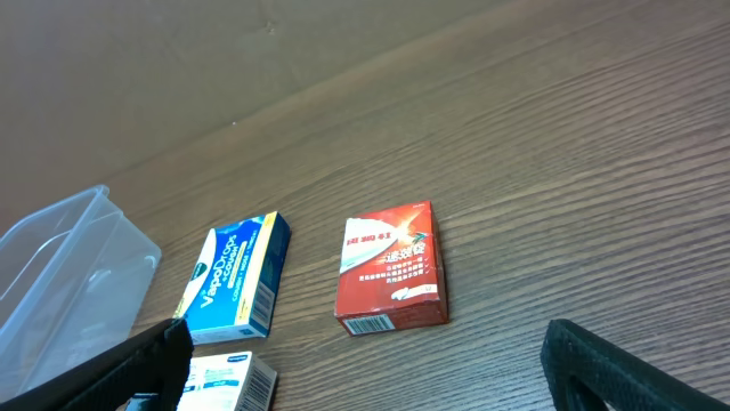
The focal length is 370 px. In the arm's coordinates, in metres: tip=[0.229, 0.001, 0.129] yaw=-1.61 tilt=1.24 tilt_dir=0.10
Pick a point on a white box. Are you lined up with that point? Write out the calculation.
White box: pixel (222, 383)
Spot straight below the gripper: below the picture
Gap right in the picture ~ -0.138 m
Gap up in the picture ~ 0.042 m
Picture right, in the arm's axes = (cos(yaw), sin(yaw)) = (cos(-1.61), sin(-1.61)) = (-0.039, -0.999)
Picture up, in the arm's axes = (-sin(yaw), cos(yaw)) = (0.999, -0.039)
Move = gap right * picture right + gap up * picture up = -0.138 * (-0.039, -0.999) + 0.042 * (0.999, -0.039) = (0.047, 0.136) m
Target = tip + move = (0.229, 0.001) + (0.047, 0.136) = (0.276, 0.137) m
Distance to move = sqrt(0.047**2 + 0.136**2) = 0.144 m
Lined up (within 0.02 m)? 0.144 >= 0.02, so no
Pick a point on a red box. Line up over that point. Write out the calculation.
Red box: pixel (391, 268)
Spot straight below the gripper: below the picture
Gap right in the picture ~ -0.026 m
Gap up in the picture ~ 0.107 m
Picture right, in the arm's axes = (cos(yaw), sin(yaw)) = (cos(-1.61), sin(-1.61)) = (-0.039, -0.999)
Picture up, in the arm's axes = (-sin(yaw), cos(yaw)) = (0.999, -0.039)
Move = gap right * picture right + gap up * picture up = -0.026 * (-0.039, -0.999) + 0.107 * (0.999, -0.039) = (0.108, 0.022) m
Target = tip + move = (0.229, 0.001) + (0.108, 0.022) = (0.337, 0.023) m
Distance to move = sqrt(0.108**2 + 0.022**2) = 0.110 m
Lined up to begin with (within 0.02 m)? 0.110 >= 0.02, so no
